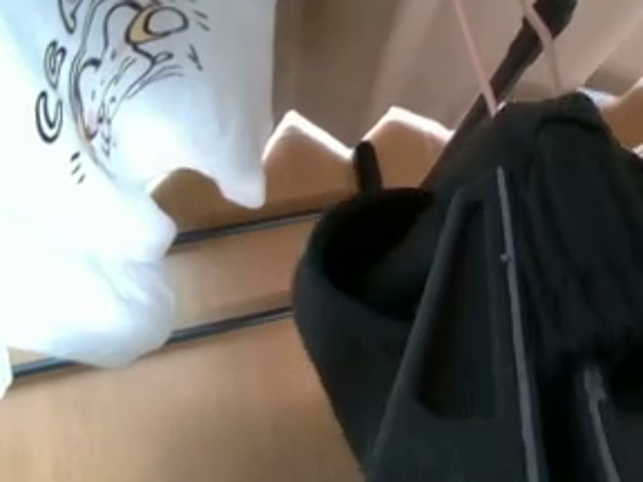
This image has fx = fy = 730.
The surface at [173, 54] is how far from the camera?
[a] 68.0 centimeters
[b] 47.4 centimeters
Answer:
[a]
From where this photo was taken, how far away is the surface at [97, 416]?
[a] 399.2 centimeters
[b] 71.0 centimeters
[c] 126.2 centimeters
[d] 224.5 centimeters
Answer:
[c]
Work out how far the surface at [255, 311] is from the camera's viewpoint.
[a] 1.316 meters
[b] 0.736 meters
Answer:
[a]
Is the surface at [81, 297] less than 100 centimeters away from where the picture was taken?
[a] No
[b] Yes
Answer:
[b]
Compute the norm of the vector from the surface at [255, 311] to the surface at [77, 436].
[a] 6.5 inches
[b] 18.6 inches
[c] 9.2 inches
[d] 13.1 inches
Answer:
[d]
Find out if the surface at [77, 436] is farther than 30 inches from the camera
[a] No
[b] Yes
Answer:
[b]
